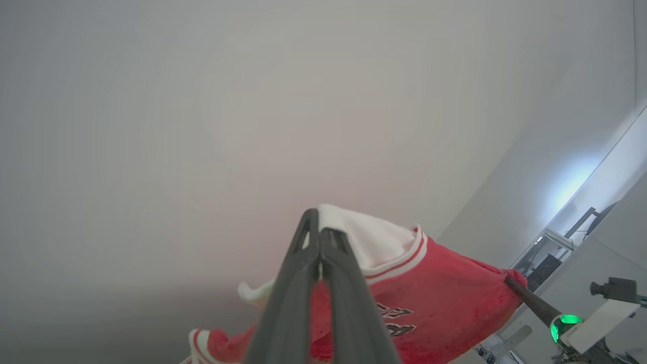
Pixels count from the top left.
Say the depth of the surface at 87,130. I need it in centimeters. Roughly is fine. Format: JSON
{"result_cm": 21}
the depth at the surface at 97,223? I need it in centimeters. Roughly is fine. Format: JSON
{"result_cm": 25}
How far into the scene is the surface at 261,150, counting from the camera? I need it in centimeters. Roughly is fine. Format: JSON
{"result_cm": 30}
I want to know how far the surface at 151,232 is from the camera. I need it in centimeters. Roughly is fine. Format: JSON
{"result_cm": 28}
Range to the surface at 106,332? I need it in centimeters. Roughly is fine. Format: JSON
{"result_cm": 31}
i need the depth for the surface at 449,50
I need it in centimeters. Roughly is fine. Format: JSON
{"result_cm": 36}
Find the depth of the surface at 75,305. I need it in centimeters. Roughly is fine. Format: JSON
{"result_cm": 28}
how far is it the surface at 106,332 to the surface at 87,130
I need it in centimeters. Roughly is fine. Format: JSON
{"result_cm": 27}
